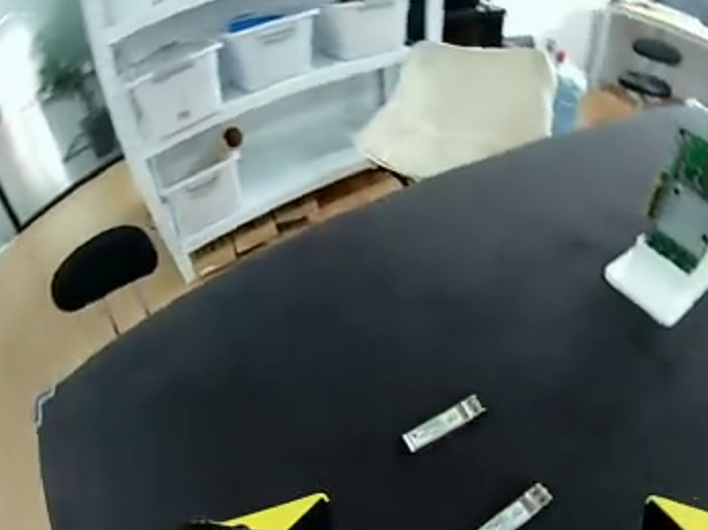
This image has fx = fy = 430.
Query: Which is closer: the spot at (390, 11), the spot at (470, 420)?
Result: spot at (470, 420)
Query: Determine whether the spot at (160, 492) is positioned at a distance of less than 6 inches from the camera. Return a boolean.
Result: False
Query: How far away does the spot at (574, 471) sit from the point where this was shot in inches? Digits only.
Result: 8.6
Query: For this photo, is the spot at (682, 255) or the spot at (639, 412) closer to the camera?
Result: spot at (639, 412)
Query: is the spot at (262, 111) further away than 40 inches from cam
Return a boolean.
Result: True
